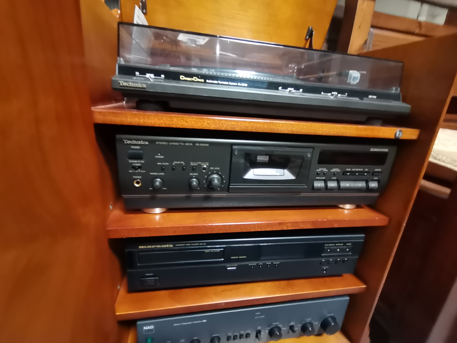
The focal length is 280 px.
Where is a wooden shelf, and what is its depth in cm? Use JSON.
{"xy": [242, 124], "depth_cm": 38.8}
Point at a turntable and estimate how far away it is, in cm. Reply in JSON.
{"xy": [251, 77], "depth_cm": 41.0}
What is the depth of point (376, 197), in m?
0.51
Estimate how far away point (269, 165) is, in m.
0.46
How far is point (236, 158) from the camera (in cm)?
42.6
